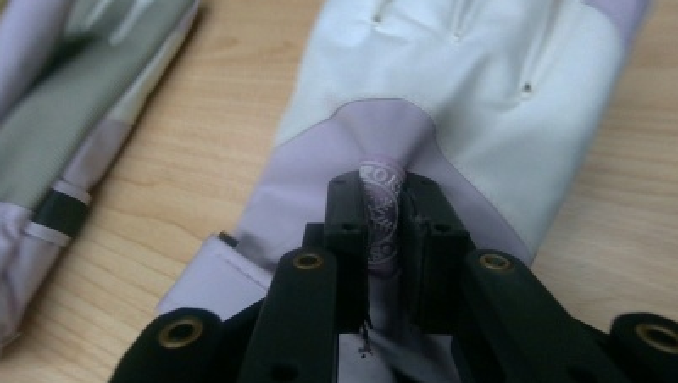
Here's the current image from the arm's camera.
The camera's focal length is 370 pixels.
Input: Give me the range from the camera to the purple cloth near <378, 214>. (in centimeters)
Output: I'd estimate 9.5 centimeters.
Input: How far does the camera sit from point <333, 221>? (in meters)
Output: Estimated at 0.079 meters.
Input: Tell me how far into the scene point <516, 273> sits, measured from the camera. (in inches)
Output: I'd say 2.6 inches.
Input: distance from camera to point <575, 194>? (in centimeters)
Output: About 13.3 centimeters from the camera.
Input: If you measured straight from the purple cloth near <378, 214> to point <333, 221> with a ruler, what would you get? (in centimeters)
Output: I'd say 2.0 centimeters.
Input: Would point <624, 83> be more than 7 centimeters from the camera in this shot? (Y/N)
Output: Y
